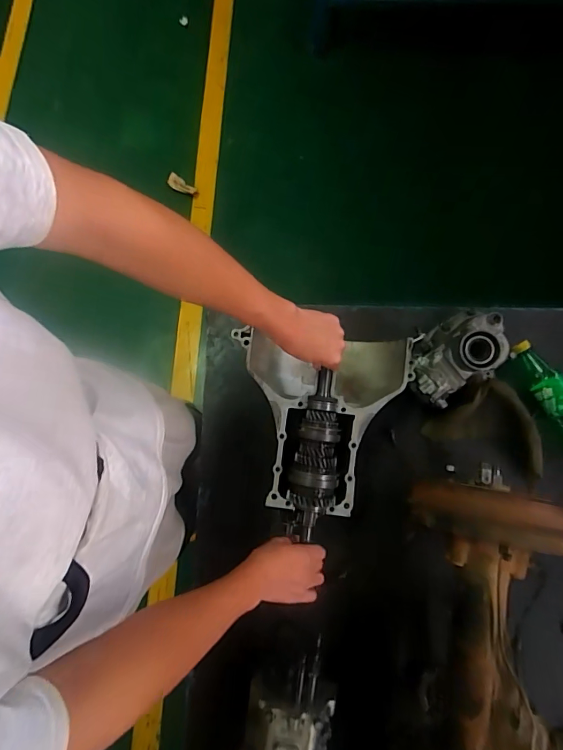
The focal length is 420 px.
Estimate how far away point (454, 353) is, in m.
0.677
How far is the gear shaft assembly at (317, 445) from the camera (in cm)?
66.5
